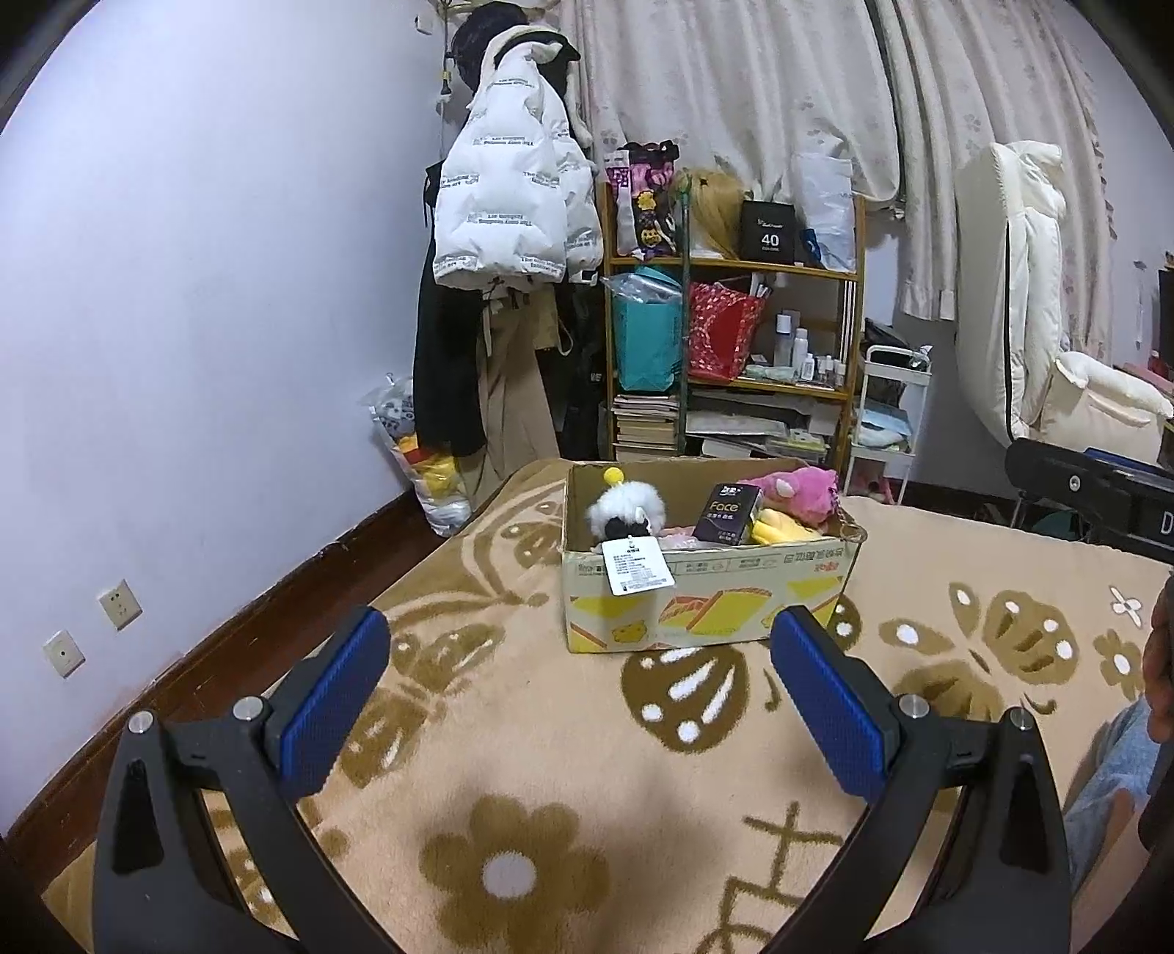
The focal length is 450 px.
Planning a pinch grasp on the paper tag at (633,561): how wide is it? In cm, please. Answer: about 4.0 centimetres
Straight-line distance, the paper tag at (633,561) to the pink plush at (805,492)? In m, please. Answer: about 0.166 metres
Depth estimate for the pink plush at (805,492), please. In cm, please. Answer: about 34.7 centimetres
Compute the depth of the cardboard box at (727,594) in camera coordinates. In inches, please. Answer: about 13.0 inches
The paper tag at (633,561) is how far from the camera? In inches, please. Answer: about 11.8 inches
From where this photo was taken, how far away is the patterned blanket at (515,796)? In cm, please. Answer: about 24.7 centimetres
